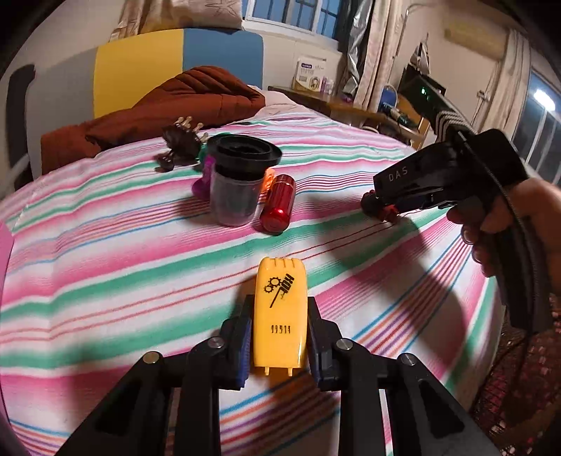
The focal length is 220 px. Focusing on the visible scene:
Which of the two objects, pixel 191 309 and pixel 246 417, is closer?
pixel 246 417

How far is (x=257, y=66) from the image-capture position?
73.3 centimetres

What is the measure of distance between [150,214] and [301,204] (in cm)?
15.1

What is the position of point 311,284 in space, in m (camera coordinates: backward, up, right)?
(-0.150, -0.027, 0.023)

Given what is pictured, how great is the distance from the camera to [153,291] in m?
0.123

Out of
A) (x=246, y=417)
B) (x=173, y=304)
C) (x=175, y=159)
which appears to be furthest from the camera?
(x=175, y=159)

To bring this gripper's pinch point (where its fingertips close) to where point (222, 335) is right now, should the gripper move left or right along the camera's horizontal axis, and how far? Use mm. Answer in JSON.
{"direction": "left", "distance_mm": 23}

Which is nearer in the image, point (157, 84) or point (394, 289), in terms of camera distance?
point (394, 289)

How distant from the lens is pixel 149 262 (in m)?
0.138

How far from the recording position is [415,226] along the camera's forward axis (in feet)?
0.759

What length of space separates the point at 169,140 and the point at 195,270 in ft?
0.622

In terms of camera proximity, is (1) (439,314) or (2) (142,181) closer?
(1) (439,314)

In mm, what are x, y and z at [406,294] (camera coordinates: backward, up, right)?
(-154, -41, 107)

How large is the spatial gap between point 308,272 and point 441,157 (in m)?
0.125

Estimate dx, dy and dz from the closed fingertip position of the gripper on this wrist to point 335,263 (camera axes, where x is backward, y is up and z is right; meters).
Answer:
(-0.037, 0.020, 0.046)

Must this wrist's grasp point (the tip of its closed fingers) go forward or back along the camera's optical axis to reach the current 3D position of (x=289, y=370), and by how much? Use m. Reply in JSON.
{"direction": "back", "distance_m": 0.048}

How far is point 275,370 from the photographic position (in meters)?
0.103

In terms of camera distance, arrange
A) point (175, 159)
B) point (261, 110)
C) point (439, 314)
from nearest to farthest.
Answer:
point (439, 314) < point (175, 159) < point (261, 110)

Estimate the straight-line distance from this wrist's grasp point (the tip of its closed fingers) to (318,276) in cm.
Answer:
4.0

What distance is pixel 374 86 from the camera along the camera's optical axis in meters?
1.189

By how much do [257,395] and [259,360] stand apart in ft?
0.098

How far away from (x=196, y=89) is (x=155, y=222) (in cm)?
44.0

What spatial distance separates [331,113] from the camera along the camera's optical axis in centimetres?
82.5

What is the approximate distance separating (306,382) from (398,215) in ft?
0.747

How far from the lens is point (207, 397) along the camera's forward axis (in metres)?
0.047

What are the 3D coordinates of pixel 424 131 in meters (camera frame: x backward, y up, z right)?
(-1.451, 1.053, 1.347)

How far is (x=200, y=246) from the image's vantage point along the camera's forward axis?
0.517 ft
